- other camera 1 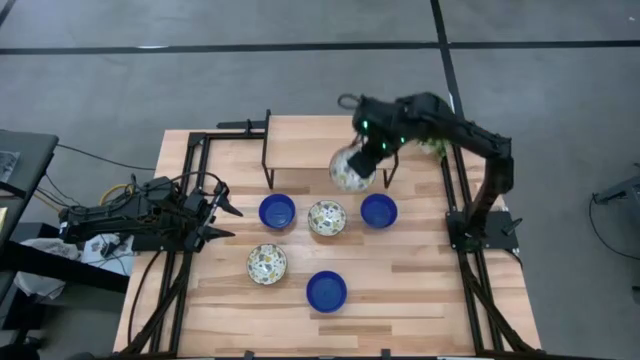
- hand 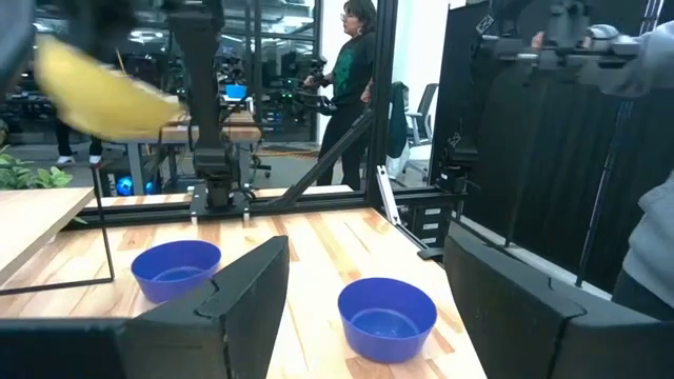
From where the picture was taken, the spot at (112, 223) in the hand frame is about 0.71 metres away.
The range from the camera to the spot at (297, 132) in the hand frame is 3.52 metres.
